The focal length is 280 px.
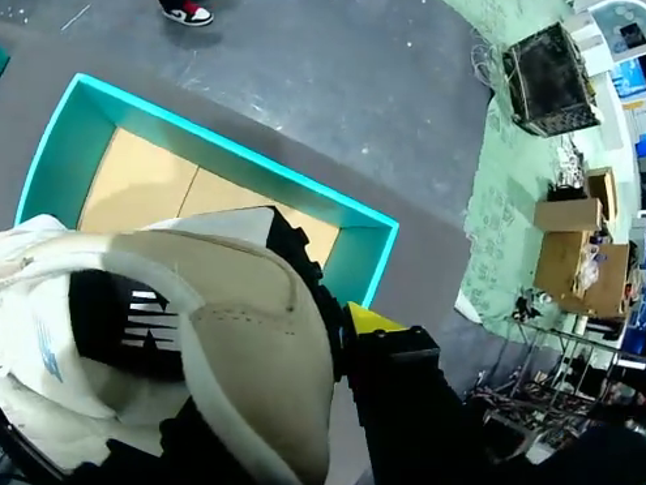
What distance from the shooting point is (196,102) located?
0.32 metres

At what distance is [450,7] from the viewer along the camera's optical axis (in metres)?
1.38

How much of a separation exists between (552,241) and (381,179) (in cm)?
166.6

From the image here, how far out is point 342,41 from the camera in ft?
3.77

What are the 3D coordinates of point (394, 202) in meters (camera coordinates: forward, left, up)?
(0.426, -0.114, 0.062)

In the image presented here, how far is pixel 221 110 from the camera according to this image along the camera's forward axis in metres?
0.34

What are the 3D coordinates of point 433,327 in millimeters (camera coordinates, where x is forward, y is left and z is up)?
(473, -205, -165)

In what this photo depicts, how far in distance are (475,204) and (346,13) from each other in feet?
4.42

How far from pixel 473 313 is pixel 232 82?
5.914 feet

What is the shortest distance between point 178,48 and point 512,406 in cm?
287.4

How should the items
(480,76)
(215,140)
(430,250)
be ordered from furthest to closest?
(480,76), (430,250), (215,140)

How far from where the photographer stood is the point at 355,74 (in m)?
1.19

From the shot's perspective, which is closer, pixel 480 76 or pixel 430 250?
pixel 430 250

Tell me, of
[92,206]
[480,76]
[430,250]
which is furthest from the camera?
[480,76]

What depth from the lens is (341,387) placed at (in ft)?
1.38

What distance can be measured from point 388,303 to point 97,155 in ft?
1.60

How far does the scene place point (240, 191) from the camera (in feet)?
1.14

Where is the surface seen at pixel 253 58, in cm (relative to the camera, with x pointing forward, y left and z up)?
(102.2, 31.9, 82.6)

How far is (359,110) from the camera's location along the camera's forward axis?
120.4cm

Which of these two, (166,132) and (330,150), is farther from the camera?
(330,150)

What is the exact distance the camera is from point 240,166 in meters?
0.25

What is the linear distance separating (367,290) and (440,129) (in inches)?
56.11

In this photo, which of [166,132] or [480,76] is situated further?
[480,76]
